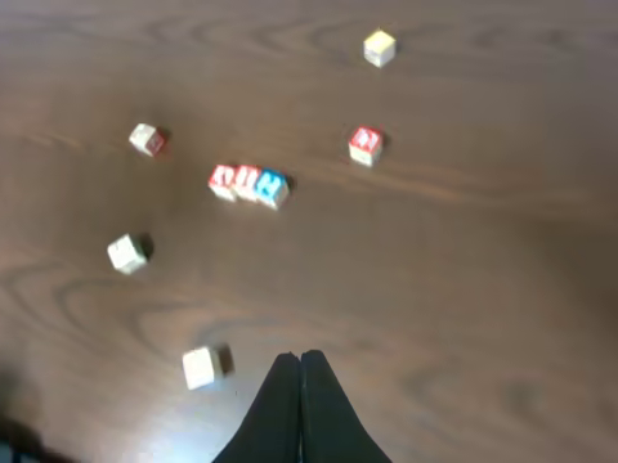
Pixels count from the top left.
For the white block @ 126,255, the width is 4.0 cm.
